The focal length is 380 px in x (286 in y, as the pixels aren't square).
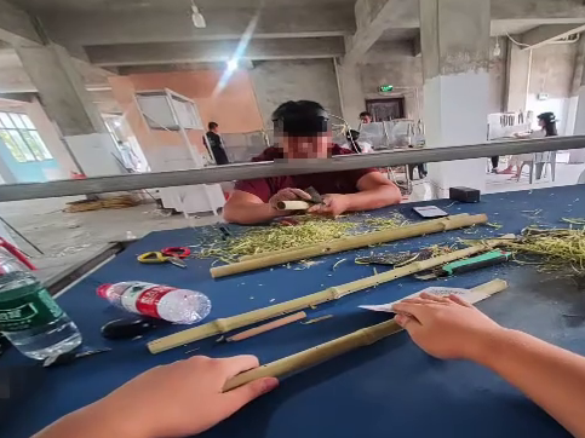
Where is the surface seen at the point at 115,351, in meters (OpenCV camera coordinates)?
(-0.231, 0.237, 0.537)

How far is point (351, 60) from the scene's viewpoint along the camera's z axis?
26.904ft

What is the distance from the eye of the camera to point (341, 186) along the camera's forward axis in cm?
148.2

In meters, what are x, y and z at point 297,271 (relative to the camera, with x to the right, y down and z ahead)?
(0.009, 0.135, 0.746)

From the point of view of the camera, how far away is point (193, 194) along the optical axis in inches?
227.62

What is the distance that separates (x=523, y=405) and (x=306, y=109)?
4.231 ft

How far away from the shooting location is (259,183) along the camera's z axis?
1.42 meters

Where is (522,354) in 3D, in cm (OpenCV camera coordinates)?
(19.1, 15.0, 26.8)

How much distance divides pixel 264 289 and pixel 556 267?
510 mm

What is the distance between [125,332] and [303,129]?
1.07 meters

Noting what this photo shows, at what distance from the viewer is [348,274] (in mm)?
687

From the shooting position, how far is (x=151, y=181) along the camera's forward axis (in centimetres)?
74.8

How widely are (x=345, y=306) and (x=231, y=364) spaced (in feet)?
0.74

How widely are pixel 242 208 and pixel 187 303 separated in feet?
2.33

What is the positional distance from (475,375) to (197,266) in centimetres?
68.2

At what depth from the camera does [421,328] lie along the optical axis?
367 mm

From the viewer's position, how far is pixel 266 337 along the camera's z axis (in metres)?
0.50

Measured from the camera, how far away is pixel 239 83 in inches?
342.18
